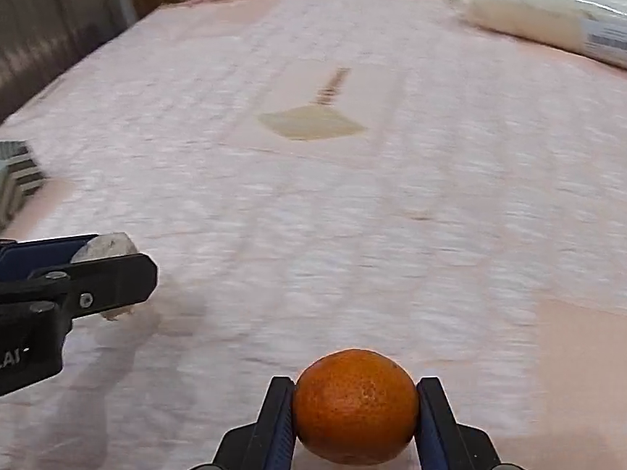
The span of the small orange from edge to edge is 3.2 cm.
Measured from the camera, the small orange is 10.4 cm away.
